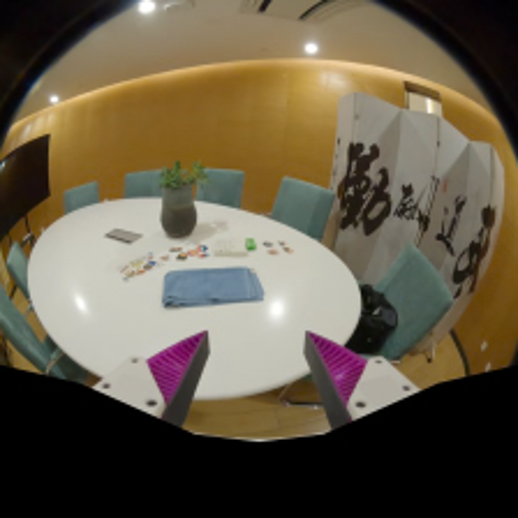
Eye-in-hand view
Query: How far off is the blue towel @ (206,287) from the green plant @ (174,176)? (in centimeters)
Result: about 55.3 cm
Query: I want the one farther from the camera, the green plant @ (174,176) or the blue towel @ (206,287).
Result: the green plant
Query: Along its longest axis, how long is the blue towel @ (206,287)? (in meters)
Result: about 0.353 m
